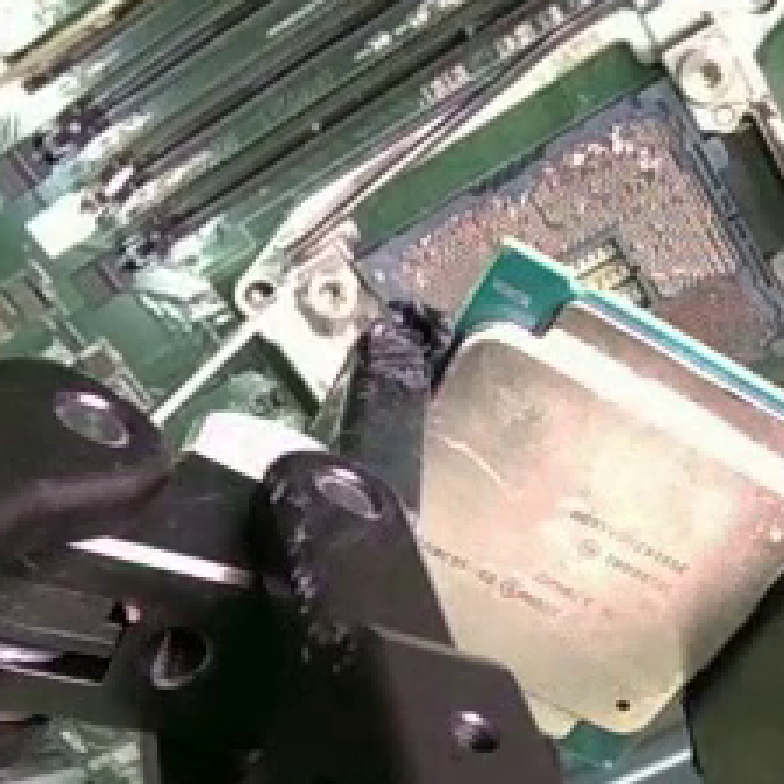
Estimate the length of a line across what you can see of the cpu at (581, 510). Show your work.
Actual size ≈ 4.1 cm
Endpoints: (423, 418), (750, 609)
Size in pixels = sqrt((750 - 423)^2 + (609 - 418)^2) = 379 px
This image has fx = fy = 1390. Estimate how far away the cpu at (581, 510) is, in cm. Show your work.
Depth = focal length * actual size / size in pixels = 1390 * 4.1 / 379 = 15.0 cm
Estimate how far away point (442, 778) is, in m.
0.08
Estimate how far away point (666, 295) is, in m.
0.23
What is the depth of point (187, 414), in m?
0.25
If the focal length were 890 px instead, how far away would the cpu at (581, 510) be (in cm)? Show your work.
Depth = focal length * actual size / size in pixels = 890 * 4.1 / 379 = 9.6 cm
